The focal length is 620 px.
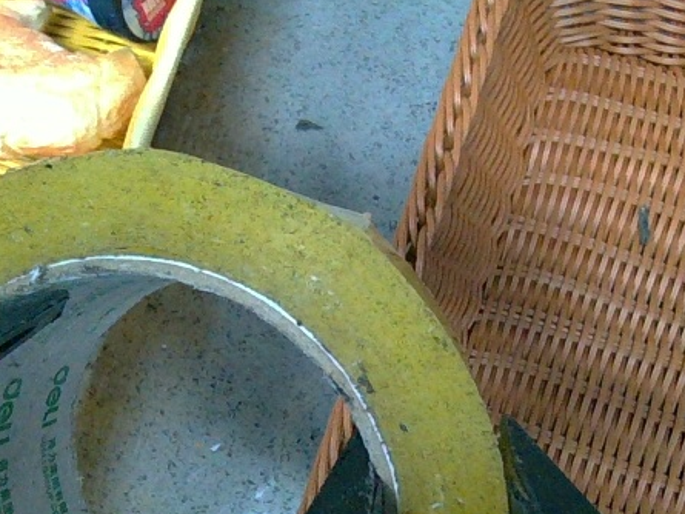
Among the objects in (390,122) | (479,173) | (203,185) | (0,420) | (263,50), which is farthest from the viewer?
(263,50)

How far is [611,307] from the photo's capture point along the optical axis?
25.0 centimetres

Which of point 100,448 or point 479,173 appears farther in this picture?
point 100,448

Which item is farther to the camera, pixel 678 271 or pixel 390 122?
pixel 390 122

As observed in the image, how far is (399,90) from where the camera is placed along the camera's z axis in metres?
0.307

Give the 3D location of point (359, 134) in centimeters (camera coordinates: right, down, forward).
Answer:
(0.9, -5.9, 30.3)

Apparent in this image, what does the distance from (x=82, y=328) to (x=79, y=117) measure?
18.5cm

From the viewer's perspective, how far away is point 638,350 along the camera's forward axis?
9.63 inches

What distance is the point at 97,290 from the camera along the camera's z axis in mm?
103

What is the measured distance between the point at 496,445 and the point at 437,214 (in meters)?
0.142

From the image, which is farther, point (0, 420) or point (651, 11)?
point (651, 11)

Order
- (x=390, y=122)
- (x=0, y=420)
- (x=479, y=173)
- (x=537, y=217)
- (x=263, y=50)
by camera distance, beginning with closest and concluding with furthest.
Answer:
(x=0, y=420) → (x=479, y=173) → (x=537, y=217) → (x=390, y=122) → (x=263, y=50)

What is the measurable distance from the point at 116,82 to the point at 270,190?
230mm

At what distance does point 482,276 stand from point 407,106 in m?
0.098

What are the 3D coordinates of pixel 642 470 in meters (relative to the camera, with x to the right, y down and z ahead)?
(0.118, 0.084, 0.230)

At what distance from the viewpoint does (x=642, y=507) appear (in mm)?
226

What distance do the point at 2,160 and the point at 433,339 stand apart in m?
0.293

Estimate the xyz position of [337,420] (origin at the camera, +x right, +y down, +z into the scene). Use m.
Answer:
(-0.002, 0.057, 0.208)

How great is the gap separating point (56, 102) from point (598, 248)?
243mm

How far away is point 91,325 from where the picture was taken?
4.82 inches

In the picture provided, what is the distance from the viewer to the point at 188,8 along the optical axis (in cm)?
25.8

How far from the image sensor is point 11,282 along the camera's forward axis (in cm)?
9.0

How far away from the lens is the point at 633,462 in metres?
0.231
